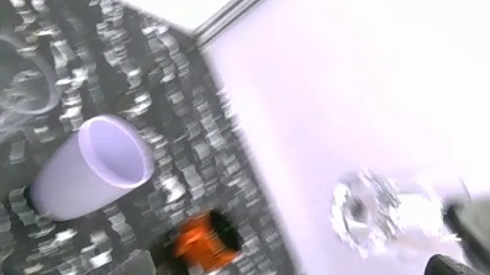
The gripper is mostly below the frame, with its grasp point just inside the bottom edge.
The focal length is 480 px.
Operator: How far must the jaws travel forward to reach the level of the lavender cup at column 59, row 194? In centimetres, please. Number only.
Robot: 23.0
Operator: lateral offset of the lavender cup from the gripper fingers? In centimetres, please. Number only. Use signs: + is left.
Robot: +23.0
